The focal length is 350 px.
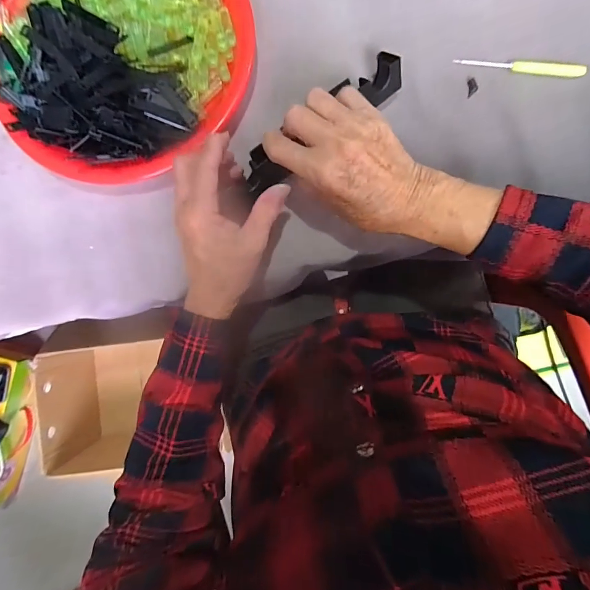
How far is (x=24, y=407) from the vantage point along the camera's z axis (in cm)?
82.9

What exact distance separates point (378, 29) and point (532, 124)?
0.174m

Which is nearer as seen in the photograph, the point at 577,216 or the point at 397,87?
the point at 577,216

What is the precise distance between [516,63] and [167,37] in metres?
0.330

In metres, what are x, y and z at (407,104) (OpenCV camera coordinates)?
(0.107, -0.181, 0.321)

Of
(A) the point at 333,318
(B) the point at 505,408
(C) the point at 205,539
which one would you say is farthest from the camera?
(A) the point at 333,318

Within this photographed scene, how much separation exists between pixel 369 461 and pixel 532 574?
0.089 metres

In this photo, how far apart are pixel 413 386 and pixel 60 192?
378 millimetres

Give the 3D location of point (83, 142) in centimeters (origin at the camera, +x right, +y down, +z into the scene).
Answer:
(-19.4, -14.0, 30.9)

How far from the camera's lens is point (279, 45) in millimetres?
334

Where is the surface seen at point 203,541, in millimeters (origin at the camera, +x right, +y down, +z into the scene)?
(-76, 202, 306)

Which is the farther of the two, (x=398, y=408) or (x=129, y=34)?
(x=129, y=34)

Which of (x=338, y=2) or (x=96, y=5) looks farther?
(x=338, y=2)

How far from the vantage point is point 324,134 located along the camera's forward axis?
0.791 ft

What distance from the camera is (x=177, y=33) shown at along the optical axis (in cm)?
31.1

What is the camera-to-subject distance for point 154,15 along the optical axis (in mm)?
304

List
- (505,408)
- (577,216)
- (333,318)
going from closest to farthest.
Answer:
(577,216)
(505,408)
(333,318)

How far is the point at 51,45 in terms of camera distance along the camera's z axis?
28.5cm

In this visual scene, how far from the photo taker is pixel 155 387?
30.3 centimetres

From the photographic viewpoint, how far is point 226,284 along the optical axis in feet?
0.921

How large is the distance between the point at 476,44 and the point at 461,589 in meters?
0.414

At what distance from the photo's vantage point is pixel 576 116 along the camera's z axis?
318 millimetres

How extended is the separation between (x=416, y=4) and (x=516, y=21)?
9.6 cm
